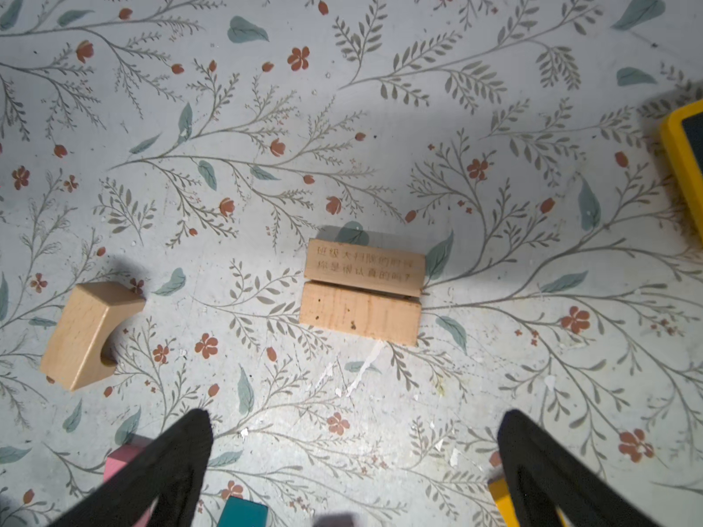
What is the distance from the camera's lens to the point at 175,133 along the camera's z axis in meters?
0.218

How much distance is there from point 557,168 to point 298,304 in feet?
0.612

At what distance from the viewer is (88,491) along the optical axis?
0.224 m

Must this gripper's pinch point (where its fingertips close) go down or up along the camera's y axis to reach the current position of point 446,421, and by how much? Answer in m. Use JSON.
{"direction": "down", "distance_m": 0.046}

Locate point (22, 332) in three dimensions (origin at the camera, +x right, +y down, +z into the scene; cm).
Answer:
(-25.5, 5.0, 23.4)

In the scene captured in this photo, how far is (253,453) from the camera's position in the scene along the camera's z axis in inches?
8.16

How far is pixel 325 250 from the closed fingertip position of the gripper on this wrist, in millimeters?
109

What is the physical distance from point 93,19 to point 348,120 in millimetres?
217

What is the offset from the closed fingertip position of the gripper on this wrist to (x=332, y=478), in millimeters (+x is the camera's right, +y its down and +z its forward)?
(-13, 85, 104)

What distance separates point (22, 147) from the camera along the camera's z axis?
23.6 cm

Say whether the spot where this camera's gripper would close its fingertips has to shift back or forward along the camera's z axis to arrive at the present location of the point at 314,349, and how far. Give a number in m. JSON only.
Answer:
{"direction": "forward", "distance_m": 0.107}

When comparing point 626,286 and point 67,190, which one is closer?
point 626,286

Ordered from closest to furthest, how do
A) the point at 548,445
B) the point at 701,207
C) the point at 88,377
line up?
the point at 548,445
the point at 701,207
the point at 88,377

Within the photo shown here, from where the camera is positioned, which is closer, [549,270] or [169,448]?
[169,448]

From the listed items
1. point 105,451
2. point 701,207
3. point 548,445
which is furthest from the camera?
point 105,451

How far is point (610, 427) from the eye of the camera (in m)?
0.177

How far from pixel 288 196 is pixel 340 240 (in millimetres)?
46

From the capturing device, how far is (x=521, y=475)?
0.274 feet

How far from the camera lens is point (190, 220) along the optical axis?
0.216 meters

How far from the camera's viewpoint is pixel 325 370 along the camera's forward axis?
0.201 m

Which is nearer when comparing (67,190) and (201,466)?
(201,466)

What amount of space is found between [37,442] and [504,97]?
410mm

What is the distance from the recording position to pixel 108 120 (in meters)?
0.225

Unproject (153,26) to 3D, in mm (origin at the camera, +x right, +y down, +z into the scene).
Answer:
(-149, -168, 221)

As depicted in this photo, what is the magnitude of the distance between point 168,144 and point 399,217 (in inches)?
6.95

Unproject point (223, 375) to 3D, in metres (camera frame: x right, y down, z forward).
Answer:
(-0.090, 0.074, 0.211)

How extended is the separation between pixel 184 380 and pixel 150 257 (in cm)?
8.8
